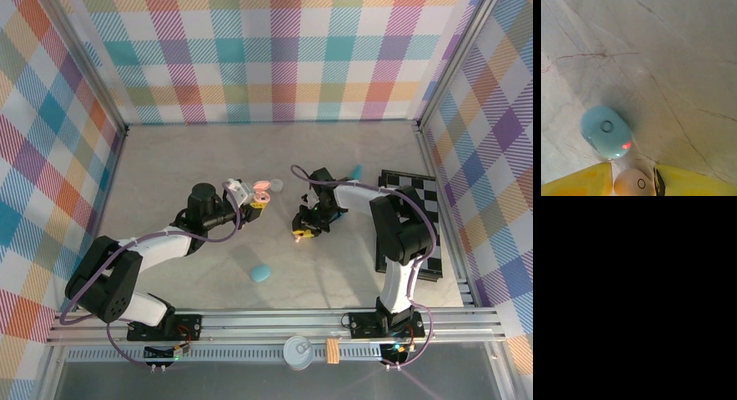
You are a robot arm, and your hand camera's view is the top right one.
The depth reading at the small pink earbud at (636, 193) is three inches.
